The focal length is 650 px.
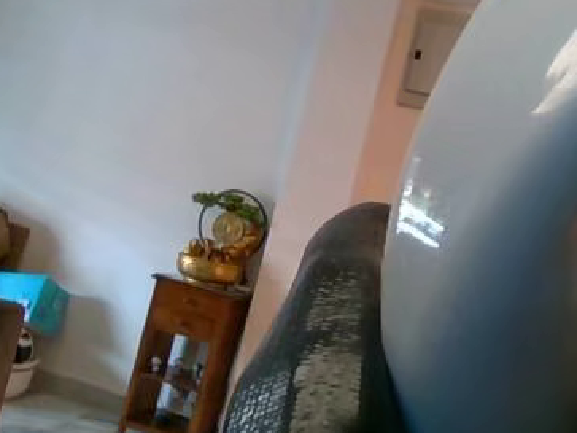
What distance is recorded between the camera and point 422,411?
2.26 inches

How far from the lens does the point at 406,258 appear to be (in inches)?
2.26

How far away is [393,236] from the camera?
60mm

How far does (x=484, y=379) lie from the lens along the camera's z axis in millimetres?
54

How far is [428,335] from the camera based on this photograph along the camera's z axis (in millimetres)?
55
